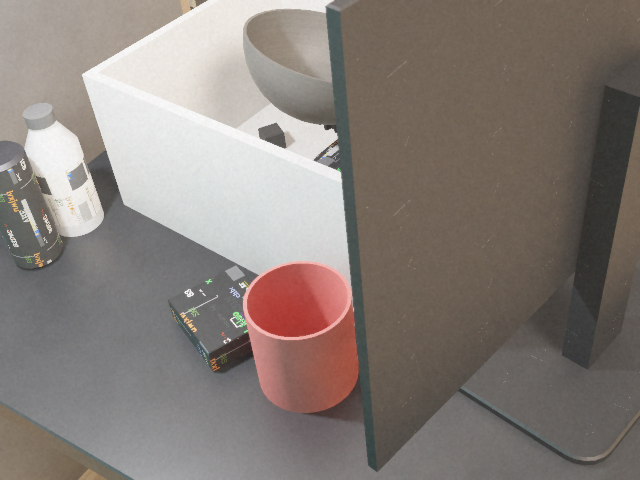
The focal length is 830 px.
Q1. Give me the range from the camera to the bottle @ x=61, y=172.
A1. I'd estimate 85.4 cm.

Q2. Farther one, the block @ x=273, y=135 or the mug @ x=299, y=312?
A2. Farther: the block

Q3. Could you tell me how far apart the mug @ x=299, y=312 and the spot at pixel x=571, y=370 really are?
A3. Approximately 24.1 cm.

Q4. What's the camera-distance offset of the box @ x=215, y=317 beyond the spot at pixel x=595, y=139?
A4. About 19.6 cm further away.

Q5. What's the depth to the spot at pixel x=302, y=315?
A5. It's 75.1 cm away.

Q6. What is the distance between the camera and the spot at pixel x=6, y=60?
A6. 109.8 cm from the camera.

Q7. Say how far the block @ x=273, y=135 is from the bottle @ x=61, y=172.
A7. Somewhere around 24.9 cm.

